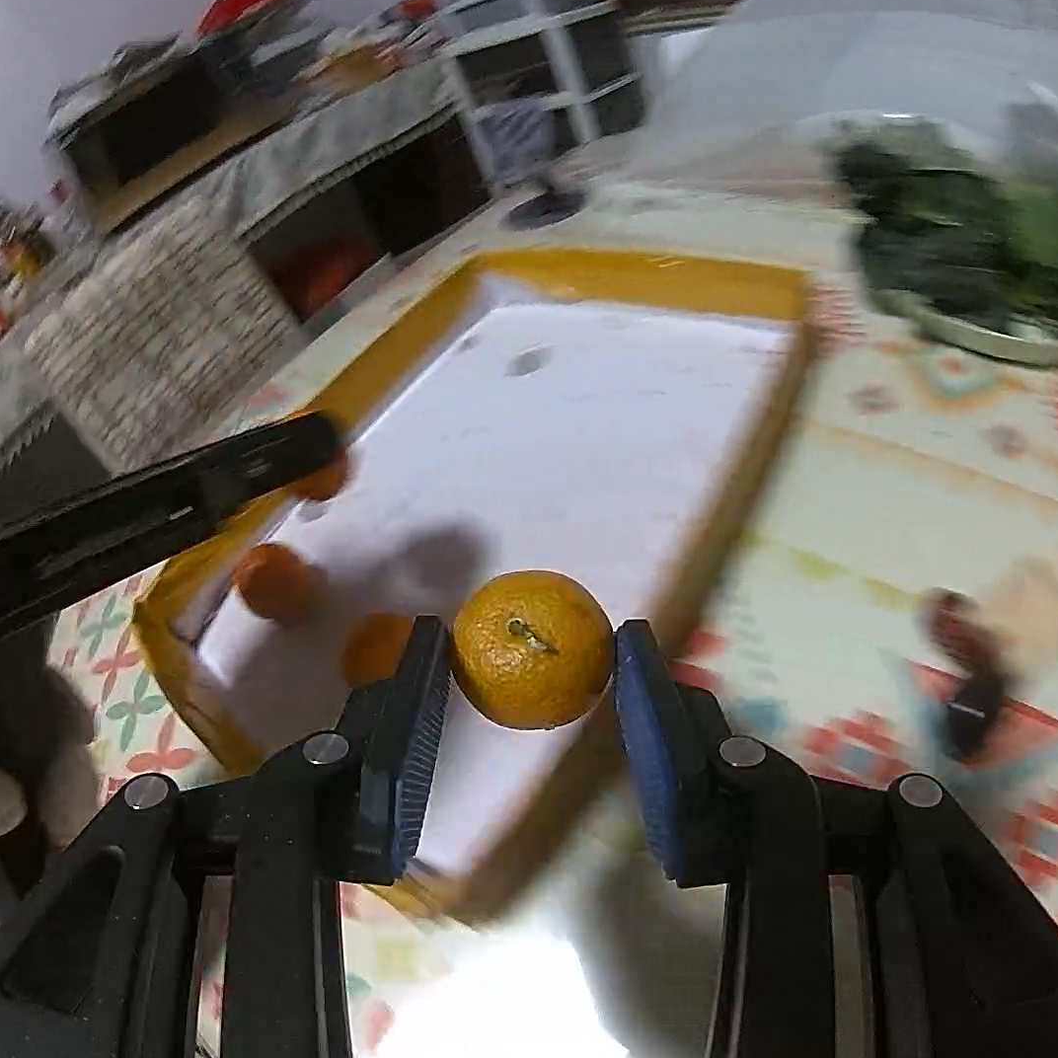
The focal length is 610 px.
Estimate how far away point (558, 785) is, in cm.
15.6
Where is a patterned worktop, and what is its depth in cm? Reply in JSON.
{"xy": [1028, 507], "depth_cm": 18.7}
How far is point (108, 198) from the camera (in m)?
0.939
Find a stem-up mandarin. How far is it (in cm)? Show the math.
Location: (532, 662)
Edges: (452, 650), (613, 650)
Size in the image = 613 - 452 = 161 px
Real size ~ 3.1 cm
Depth = focal length * real size / size in the image = 610 * 3.1 / 161 = 11.7 cm
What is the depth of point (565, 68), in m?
1.175
